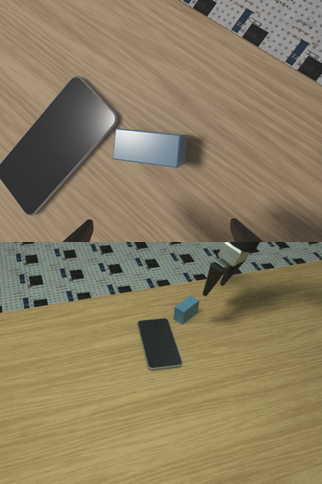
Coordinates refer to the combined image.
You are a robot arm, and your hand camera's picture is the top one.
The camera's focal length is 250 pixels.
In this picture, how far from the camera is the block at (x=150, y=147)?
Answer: roughly 8.1 in
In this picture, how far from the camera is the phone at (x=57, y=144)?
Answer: roughly 10.4 in
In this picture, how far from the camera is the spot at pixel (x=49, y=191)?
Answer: roughly 10.4 in
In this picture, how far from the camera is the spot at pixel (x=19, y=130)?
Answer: roughly 11.4 in
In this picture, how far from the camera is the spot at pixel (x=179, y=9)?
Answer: roughly 9.8 in
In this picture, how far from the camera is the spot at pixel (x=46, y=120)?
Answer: roughly 10.6 in
